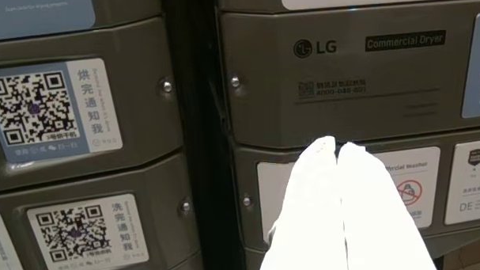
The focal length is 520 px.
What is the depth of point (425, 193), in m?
0.571
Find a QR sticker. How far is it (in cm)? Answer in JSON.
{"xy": [30, 96], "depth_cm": 43.0}
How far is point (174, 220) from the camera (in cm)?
54.9
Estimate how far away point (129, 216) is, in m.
0.517
